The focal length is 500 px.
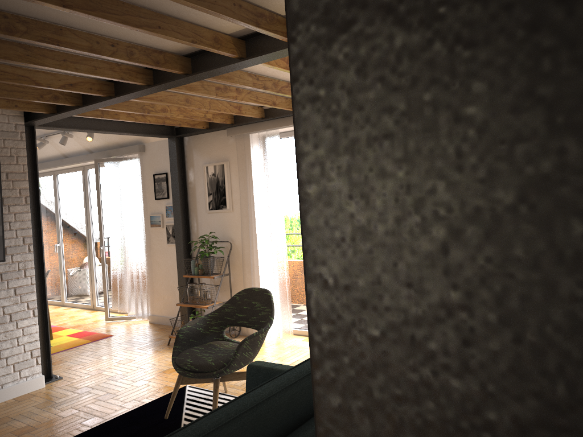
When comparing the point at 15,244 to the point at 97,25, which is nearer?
the point at 97,25

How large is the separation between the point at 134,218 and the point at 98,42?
14.0 ft

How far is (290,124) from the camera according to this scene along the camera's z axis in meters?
5.14

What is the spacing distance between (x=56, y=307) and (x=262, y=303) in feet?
19.2

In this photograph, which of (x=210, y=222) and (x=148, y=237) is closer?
(x=210, y=222)

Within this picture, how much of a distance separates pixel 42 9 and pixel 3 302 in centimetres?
285

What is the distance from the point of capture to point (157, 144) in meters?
6.49

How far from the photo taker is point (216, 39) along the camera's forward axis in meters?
2.85

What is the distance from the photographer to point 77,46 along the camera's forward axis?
267 cm

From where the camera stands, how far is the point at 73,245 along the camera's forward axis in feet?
26.8

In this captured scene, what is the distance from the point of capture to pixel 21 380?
4.34m

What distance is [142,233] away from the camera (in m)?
6.70

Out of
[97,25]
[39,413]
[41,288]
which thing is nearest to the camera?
[97,25]

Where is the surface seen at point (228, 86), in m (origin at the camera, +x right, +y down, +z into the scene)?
(-0.52, -0.92, 4.20)

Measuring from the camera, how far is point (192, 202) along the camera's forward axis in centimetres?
615

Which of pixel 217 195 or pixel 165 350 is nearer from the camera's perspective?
pixel 165 350

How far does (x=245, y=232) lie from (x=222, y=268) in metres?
0.60

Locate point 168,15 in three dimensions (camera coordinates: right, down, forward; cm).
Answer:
(-63, -93, 260)

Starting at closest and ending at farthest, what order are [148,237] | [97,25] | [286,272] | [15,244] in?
[97,25] → [15,244] → [286,272] → [148,237]

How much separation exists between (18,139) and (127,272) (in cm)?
280

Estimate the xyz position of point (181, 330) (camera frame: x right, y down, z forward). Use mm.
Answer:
(-831, 1011, 3825)

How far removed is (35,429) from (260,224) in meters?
2.76

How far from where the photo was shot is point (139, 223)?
6.69 metres
